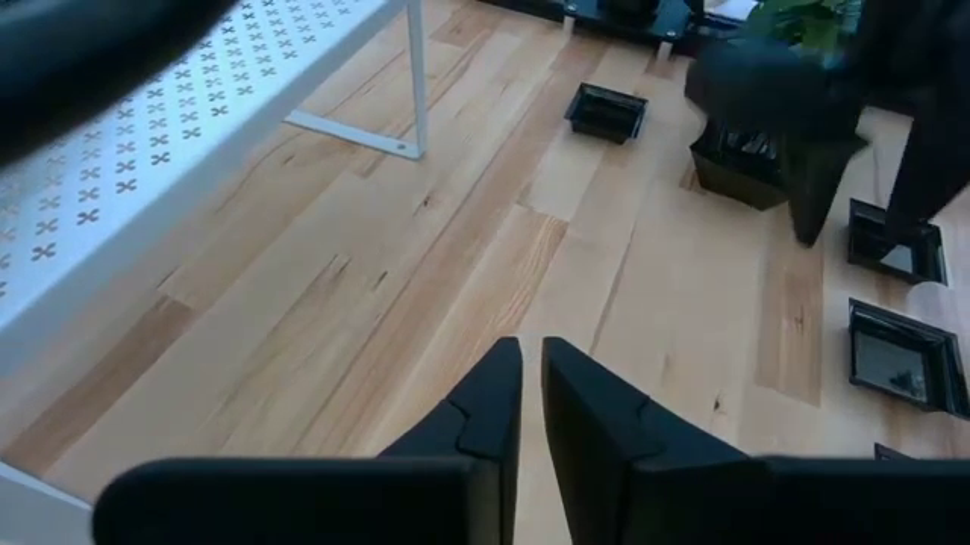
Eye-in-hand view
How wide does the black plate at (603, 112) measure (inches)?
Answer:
2.4 in.
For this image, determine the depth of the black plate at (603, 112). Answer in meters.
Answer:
0.425 m.
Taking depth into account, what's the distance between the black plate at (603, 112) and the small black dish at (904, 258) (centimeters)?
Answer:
24.9 cm.
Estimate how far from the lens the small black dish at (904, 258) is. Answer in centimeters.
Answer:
34.9 cm.
